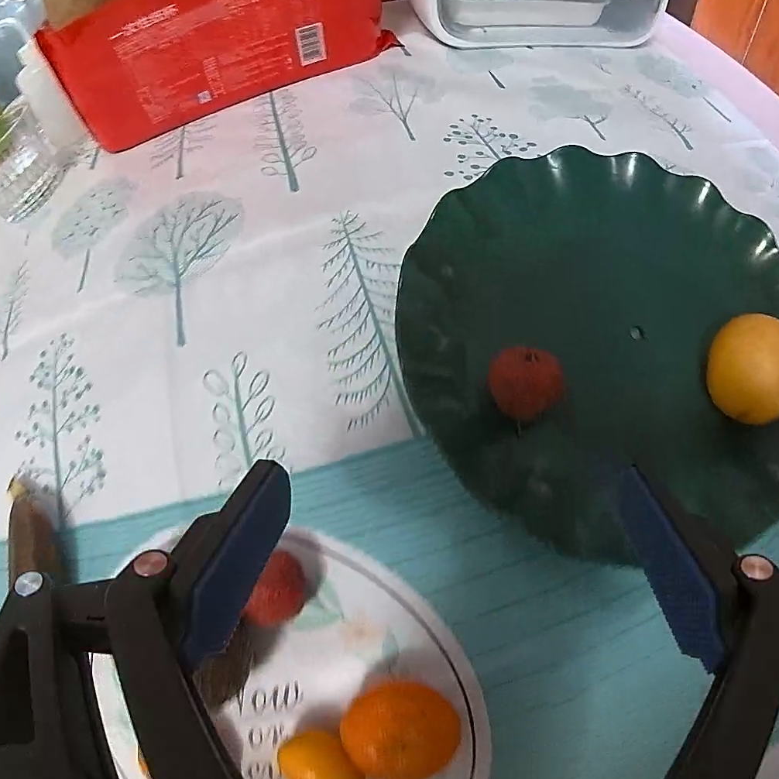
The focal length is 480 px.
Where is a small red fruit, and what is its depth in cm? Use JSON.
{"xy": [526, 380], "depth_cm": 19.5}
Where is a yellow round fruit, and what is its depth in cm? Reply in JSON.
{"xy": [756, 367], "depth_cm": 18.1}
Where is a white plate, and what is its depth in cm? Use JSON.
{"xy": [406, 599], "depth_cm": 17.9}
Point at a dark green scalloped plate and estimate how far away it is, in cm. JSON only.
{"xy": [607, 251], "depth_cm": 25.6}
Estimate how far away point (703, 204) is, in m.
0.261
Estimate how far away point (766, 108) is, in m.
0.371
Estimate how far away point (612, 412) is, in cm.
21.2
